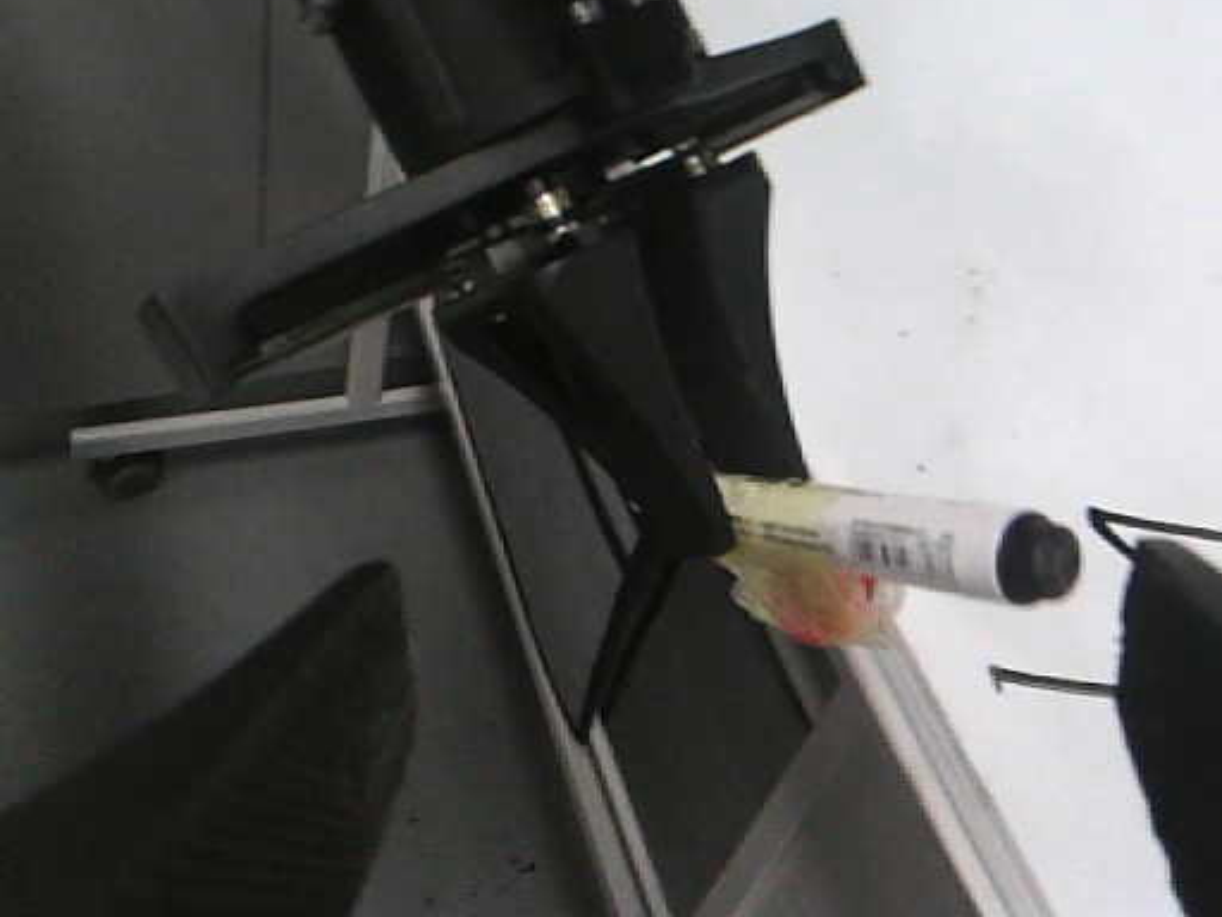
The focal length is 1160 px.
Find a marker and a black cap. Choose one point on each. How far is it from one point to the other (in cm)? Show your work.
Marker: pixel (963, 548), depth ≈ 18.8 cm
Black cap: pixel (1037, 552), depth ≈ 18.2 cm
Difference in the image plane ≈ 1.1 cm
Depth difference = 18.8 − 18.2 = 0.6 cm
Straight-line distance = √(difference in the image plane² + depth difference²) = √(1.1² + 0.6²) = 1.3 cm
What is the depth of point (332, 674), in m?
0.09
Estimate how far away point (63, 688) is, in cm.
110.6
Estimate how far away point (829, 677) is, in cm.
46.3
